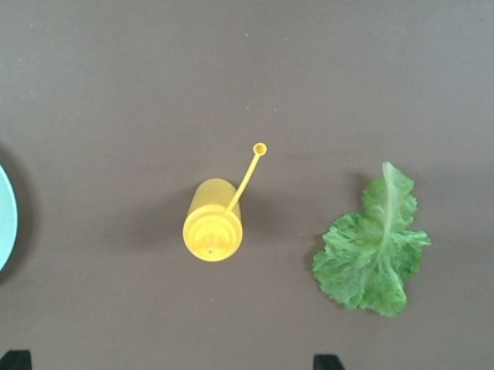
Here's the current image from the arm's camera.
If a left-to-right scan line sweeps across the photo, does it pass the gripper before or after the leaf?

before

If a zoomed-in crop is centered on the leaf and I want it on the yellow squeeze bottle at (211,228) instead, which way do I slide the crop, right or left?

left

